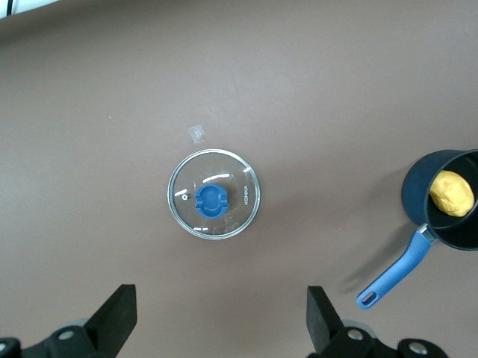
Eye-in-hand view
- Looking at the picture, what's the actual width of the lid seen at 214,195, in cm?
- Maybe 17.2 centimeters.
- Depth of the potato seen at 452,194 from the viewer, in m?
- 0.502 meters from the camera.
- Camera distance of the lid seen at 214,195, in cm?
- 49.5 centimeters.
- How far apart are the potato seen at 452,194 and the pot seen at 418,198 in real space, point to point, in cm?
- 7.2 centimeters
